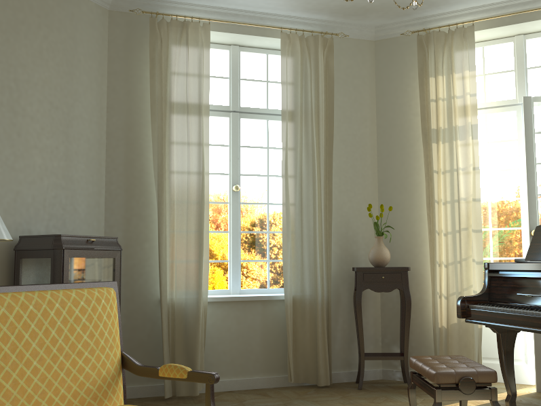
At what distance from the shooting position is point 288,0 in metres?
5.62

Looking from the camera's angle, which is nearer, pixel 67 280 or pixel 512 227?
pixel 67 280

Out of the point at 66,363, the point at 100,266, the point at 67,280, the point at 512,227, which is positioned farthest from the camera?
the point at 512,227

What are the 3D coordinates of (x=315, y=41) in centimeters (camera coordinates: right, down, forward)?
(45, -159, 592)

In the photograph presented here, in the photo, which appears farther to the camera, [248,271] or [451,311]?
[248,271]

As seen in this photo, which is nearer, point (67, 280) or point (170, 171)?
point (67, 280)

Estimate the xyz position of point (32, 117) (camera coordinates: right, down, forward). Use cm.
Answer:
(-186, -67, 478)

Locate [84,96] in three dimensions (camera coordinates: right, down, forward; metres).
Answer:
(-1.61, -0.92, 5.27)

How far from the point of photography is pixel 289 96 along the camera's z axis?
231 inches

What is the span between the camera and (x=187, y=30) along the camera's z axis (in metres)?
5.55

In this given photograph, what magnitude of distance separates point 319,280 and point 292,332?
0.56 metres

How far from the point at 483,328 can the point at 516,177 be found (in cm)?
152

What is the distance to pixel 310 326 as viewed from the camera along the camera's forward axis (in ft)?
18.6

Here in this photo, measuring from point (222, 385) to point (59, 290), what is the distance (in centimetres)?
327

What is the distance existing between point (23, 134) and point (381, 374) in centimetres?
396

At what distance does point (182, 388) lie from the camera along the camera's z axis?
5.23m

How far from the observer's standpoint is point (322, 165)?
5846mm

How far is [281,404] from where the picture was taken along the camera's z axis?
498cm

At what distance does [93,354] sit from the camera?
2.61 m

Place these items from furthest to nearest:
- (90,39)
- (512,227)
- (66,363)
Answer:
(512,227) → (90,39) → (66,363)

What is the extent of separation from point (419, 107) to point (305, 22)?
56.4 inches

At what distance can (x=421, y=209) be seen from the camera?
19.5 ft

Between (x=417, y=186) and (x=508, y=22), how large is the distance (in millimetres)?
1775
